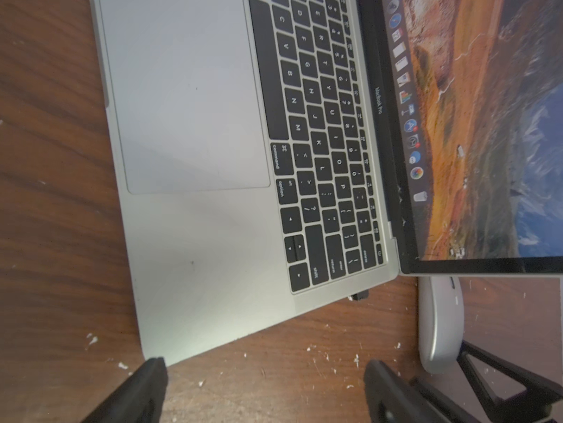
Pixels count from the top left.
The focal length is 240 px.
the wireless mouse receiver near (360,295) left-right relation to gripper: right
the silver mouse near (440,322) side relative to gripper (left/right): right
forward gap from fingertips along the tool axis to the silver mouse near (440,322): 109 mm
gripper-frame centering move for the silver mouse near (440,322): 179 mm to the right and 102 mm down
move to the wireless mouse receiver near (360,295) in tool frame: 91 mm to the right, 67 mm down and 106 mm forward
